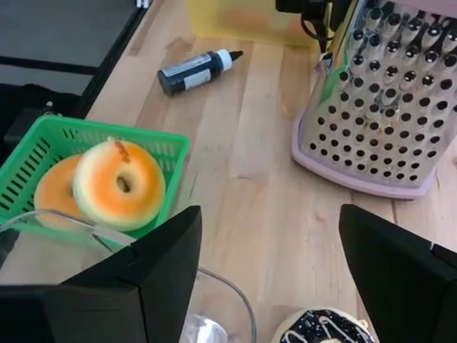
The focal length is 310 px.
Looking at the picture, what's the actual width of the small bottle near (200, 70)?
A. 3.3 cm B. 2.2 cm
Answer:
A
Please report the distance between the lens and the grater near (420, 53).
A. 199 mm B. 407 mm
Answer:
A
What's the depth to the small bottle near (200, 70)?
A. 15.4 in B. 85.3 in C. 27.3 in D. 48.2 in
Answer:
A
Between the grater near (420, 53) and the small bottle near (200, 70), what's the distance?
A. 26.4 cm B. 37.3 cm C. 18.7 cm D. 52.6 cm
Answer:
A
